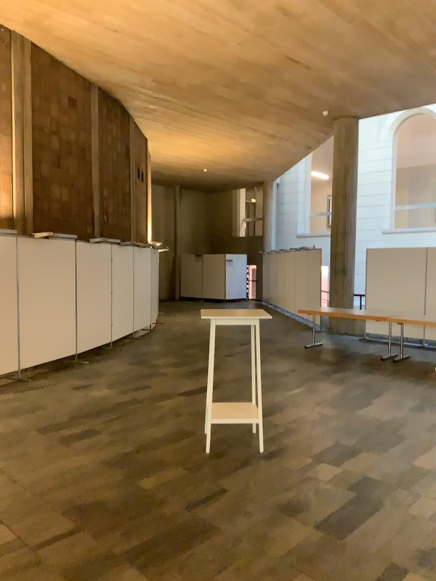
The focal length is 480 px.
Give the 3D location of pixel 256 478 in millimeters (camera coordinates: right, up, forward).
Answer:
(297, -1464, 3633)

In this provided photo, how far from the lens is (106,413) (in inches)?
197

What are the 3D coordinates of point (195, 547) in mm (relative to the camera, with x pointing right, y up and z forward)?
(-124, -1495, 2748)

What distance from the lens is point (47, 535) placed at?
9.30ft

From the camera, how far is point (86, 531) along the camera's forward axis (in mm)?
2896

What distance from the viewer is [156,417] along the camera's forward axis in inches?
193

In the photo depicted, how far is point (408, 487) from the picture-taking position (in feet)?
11.5

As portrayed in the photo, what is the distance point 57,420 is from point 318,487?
2669mm

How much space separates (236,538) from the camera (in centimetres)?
285

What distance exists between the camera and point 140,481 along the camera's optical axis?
3566mm

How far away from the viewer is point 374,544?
9.20 ft

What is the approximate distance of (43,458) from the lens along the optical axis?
394cm

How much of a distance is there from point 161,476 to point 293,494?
3.24ft

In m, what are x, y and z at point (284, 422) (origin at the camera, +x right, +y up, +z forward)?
(0.67, -1.38, 4.82)
